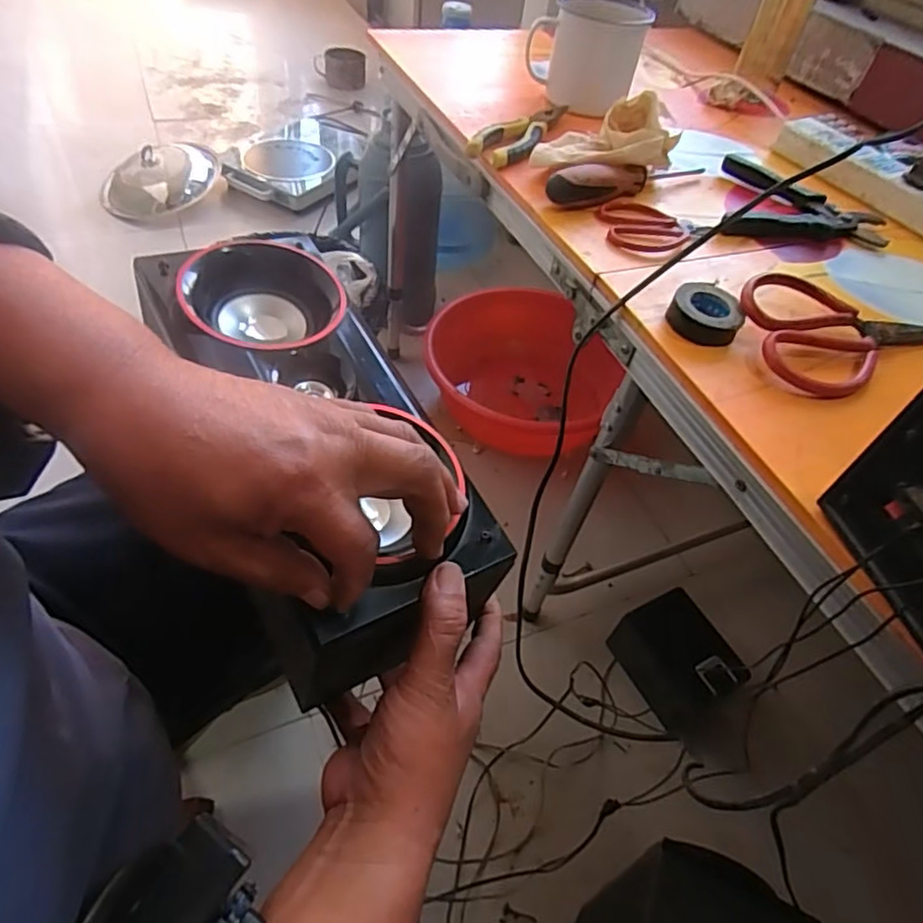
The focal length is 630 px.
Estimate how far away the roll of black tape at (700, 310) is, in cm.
46.7
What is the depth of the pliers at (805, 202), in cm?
59.9
